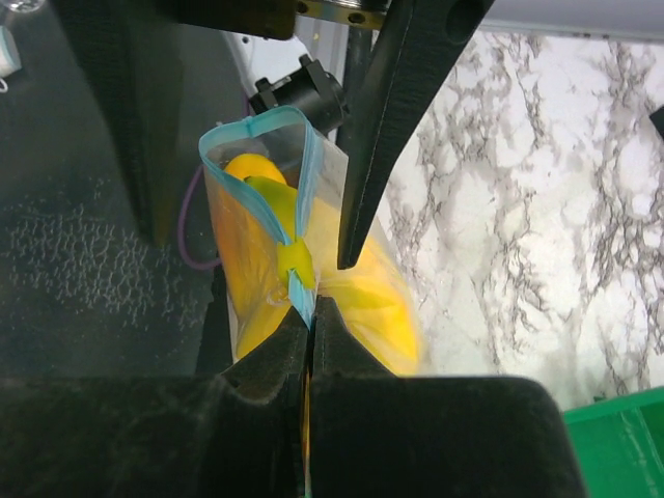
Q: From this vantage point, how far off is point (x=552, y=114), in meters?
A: 0.534 m
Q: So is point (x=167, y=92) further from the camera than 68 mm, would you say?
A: Yep
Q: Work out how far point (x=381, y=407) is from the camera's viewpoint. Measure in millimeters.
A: 31 mm
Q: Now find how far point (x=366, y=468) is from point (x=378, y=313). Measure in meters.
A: 0.153 m
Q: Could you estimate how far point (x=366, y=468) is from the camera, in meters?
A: 0.029 m
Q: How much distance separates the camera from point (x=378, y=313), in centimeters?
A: 18.0 cm
